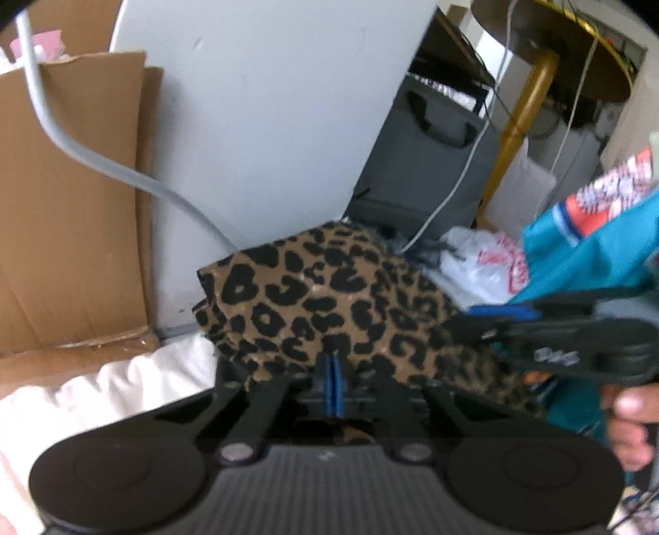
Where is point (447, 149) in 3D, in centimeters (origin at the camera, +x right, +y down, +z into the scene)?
(23.4, -27.0, 50.7)

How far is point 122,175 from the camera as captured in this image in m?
0.131

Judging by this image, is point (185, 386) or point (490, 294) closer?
point (185, 386)

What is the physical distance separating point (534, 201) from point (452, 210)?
403 mm

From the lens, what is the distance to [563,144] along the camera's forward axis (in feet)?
5.386

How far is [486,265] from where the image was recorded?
1.587 ft

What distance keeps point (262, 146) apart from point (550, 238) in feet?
0.914

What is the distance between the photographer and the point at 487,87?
475mm

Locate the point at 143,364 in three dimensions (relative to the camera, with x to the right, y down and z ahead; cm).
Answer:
(-12.6, 5.2, 17.7)

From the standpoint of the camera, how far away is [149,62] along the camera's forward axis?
0.109 m

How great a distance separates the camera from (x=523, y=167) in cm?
74.2

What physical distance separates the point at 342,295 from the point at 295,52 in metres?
0.170

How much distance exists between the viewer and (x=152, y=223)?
0.597 feet

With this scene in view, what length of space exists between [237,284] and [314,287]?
0.158ft

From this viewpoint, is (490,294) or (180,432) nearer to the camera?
(180,432)

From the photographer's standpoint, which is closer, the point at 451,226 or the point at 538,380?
the point at 538,380

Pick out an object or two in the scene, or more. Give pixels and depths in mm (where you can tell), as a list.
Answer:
- leopard-print cloth (330,296): 187 mm
- grey fabric bin (424,165): 515 mm
- grey cable (103,165)
- gold-legged table (523,107): 628 mm

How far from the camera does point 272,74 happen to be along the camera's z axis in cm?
16.2
